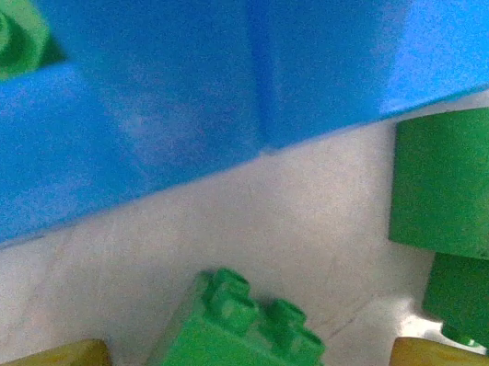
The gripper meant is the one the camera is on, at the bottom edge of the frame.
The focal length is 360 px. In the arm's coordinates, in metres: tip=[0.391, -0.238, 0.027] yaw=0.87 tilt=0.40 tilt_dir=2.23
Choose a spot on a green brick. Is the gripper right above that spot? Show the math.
Green brick: pixel (469, 190)
Spot straight below the gripper: (249, 358)
Gap right in the image ~ 0.046 m
Gap up in the image ~ 0.042 m
Image right, in the arm's axes = (cos(yaw), sin(yaw)) = (cos(0.87), sin(0.87)) = (0.645, 0.764)
Image up, in the arm's axes = (-sin(yaw), cos(yaw)) = (-0.764, 0.645)
Move = gap right * image right + gap up * image up = 0.046 * (0.645, 0.764) + 0.042 * (-0.764, 0.645) = (-0.002, 0.062) m
Goal = tip + move = (0.391, -0.238) + (-0.002, 0.062) = (0.389, -0.176) m
Distance to move = sqrt((-0.002)**2 + 0.062**2) = 0.062 m
Lined up (within 0.02 m)? 0.062 >= 0.02, so no
